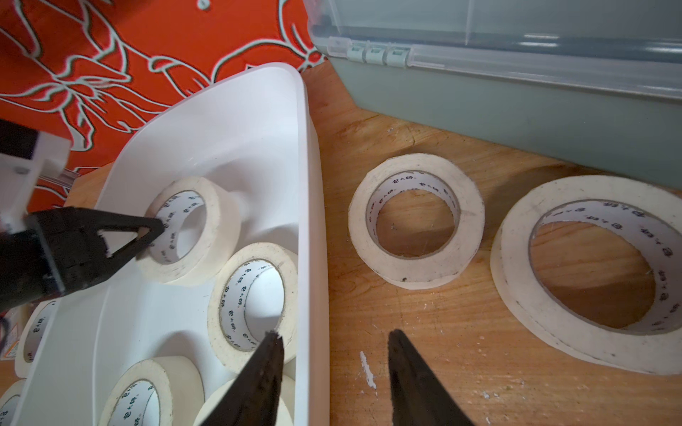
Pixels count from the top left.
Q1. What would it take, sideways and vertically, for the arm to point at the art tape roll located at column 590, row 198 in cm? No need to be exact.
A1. Move the gripper 18 cm to the right and 2 cm up.

